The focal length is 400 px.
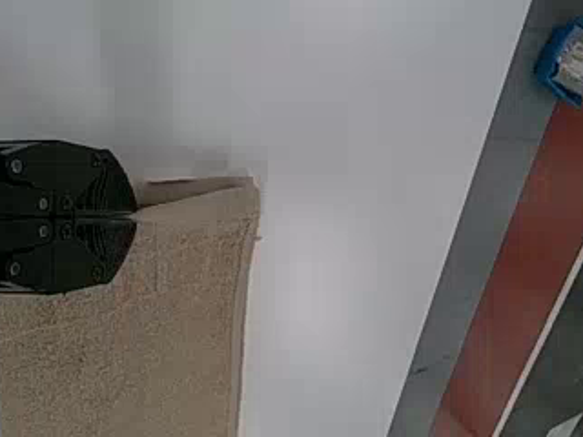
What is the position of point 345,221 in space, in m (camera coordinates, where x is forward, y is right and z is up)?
(0.330, 0.044, -0.002)

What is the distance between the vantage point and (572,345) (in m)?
3.110

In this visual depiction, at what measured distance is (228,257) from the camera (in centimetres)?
27.8

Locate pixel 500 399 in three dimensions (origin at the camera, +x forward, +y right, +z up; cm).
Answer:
(286.5, 147.0, -128.3)

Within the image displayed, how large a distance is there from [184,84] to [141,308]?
14.7cm

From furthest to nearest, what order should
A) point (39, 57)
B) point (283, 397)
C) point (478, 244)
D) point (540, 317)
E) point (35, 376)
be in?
point (540, 317), point (478, 244), point (283, 397), point (35, 376), point (39, 57)

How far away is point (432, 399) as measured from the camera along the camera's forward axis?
92.27 inches

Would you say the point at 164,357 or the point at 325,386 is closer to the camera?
the point at 164,357

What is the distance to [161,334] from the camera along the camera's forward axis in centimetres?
27.5

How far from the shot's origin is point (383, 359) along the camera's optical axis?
17.03 inches

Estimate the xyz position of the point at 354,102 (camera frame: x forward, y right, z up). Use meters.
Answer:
(0.289, 0.045, 0.084)

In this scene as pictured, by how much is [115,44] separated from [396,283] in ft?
1.021

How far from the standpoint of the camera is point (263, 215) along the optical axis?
0.290m

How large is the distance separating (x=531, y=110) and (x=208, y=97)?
6.002ft

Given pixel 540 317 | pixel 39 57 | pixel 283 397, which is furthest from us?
pixel 540 317

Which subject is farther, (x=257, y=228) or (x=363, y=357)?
(x=363, y=357)

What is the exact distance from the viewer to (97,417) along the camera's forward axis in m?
0.276

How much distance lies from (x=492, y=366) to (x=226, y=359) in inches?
108.19

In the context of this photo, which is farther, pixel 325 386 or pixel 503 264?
pixel 503 264

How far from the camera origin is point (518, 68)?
1546 mm

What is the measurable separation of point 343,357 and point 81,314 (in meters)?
0.258

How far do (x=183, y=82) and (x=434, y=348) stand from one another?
2.183 meters

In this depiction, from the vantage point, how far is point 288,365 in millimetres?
369
